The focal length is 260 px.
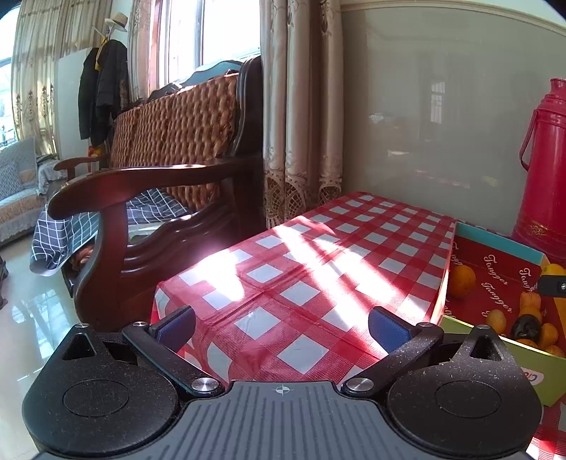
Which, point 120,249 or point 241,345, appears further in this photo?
point 120,249

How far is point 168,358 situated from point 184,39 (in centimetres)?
168.0

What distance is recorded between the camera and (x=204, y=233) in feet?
2.259

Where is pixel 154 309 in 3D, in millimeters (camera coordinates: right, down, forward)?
(-156, 78, 288)

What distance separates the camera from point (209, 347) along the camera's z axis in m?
0.222

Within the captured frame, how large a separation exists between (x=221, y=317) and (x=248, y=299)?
0.124ft

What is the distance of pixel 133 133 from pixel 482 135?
5.370 feet

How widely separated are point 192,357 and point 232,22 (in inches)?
50.90

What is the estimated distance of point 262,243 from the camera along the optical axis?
38.0 centimetres

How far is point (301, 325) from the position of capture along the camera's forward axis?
0.237m

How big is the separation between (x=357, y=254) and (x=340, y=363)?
186mm

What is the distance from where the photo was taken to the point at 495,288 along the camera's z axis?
0.269 m

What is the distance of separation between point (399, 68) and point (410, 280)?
20.48 inches

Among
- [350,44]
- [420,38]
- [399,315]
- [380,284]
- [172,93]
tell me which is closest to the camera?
[399,315]

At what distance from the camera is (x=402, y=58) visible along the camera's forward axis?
0.472 metres

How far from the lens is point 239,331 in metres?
0.229

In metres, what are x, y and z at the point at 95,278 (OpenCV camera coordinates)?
(-0.417, 0.075, 0.480)

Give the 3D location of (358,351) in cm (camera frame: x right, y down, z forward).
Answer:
(6.5, 9.1, 20.7)

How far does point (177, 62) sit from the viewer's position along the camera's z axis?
121.6 centimetres

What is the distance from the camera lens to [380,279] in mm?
302

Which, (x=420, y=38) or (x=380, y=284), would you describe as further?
(x=420, y=38)

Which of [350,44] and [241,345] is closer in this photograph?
[241,345]

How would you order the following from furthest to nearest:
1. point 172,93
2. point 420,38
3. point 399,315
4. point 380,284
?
point 172,93
point 420,38
point 380,284
point 399,315
